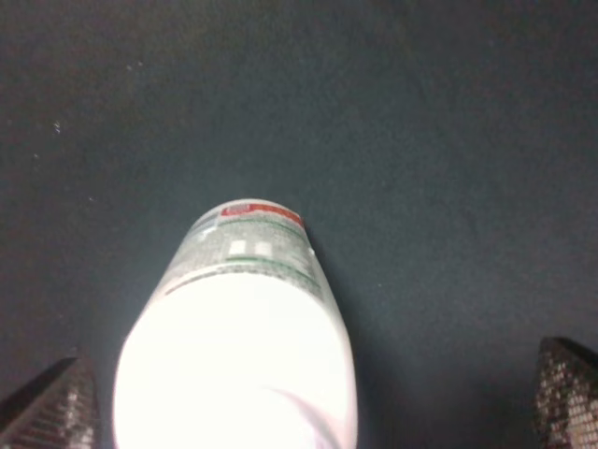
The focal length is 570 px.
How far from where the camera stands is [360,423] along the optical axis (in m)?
0.259

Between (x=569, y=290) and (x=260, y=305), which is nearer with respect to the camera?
(x=260, y=305)

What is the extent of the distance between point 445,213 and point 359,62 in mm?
72

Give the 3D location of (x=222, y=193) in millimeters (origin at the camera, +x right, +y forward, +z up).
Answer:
(-31, 229, 13)

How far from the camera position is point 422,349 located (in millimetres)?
253

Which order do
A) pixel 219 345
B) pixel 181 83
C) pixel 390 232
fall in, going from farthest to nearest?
pixel 390 232
pixel 181 83
pixel 219 345

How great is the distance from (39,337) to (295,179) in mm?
123

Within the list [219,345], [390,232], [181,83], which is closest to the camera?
[219,345]

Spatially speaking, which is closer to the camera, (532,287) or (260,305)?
(260,305)

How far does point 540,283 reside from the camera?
9.90 inches

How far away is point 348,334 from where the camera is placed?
249 mm

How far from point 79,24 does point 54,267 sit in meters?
0.094

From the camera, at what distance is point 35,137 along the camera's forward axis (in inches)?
8.58

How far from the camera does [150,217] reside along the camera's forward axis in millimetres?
229

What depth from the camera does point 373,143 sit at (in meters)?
0.231

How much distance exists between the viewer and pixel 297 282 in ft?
0.449

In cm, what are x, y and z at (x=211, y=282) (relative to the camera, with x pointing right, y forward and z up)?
(-2.0, 12.9, -1.3)

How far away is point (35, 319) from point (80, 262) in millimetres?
31

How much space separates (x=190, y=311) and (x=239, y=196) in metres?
0.109

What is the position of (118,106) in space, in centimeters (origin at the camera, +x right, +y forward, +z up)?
(-7.0, 21.8, 4.5)

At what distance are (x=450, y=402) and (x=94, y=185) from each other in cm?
18.1

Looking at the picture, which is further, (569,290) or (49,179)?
(569,290)

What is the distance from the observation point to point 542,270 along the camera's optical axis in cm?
25.0
